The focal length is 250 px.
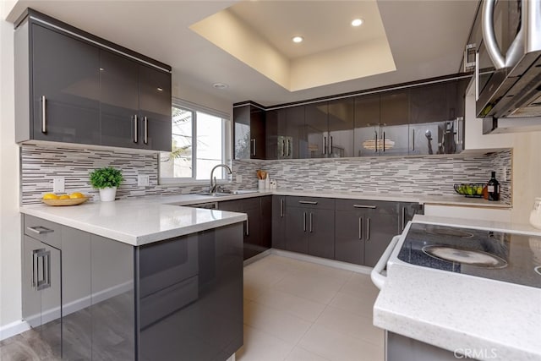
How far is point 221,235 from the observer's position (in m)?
1.39

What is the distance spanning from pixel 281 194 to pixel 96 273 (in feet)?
8.15

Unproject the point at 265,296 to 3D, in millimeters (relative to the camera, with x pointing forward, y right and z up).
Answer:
(2385, -53, -1107)

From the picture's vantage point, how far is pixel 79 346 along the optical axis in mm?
1306

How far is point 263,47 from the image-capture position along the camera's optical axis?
2.65 meters

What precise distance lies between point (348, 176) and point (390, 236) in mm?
1066

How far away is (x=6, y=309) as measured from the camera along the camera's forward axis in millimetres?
1761

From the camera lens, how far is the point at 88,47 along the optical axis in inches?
72.6

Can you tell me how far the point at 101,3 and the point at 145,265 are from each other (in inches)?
64.7

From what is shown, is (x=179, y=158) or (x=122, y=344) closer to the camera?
(x=122, y=344)

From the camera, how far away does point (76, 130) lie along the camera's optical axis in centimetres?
178

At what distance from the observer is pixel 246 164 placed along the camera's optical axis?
156 inches

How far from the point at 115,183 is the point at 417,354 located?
235 centimetres

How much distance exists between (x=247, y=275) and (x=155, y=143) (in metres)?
1.73

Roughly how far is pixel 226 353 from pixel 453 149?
285 cm

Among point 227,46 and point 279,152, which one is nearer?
point 227,46

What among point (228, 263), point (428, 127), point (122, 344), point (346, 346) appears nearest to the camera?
point (122, 344)

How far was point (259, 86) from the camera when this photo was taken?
9.80 feet

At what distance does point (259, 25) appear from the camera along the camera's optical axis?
2.45 m

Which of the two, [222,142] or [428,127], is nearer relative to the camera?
[428,127]

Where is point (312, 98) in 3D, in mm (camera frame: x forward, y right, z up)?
(3494, 586, 1149)

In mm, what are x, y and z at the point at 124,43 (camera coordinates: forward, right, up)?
(2006, -1173, 1101)

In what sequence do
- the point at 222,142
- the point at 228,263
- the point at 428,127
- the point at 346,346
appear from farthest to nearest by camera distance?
the point at 222,142 > the point at 428,127 > the point at 346,346 > the point at 228,263
